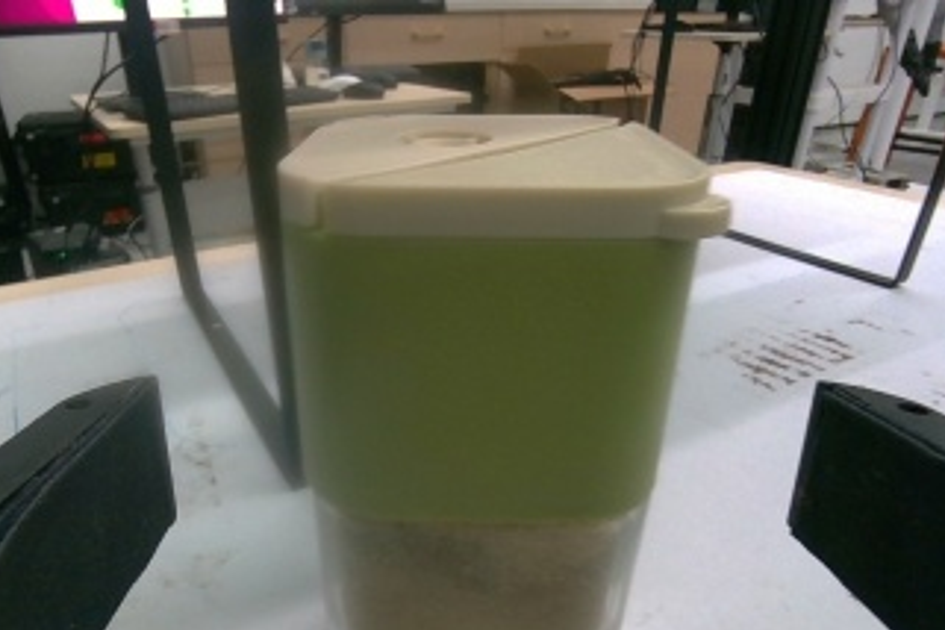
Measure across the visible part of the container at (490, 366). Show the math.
Physical span ≈ 5.7 cm
Opposite edges: (298, 410), (666, 410)
Span in pixels = 666 - 298 = 368 px
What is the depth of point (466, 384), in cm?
9.0
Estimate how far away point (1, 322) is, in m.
0.34
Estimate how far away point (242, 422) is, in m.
0.25
